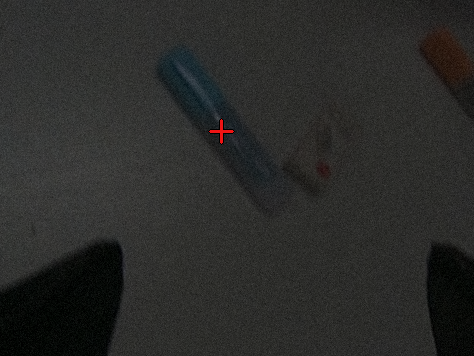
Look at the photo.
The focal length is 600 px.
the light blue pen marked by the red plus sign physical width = 2.5cm
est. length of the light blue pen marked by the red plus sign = 11.9cm
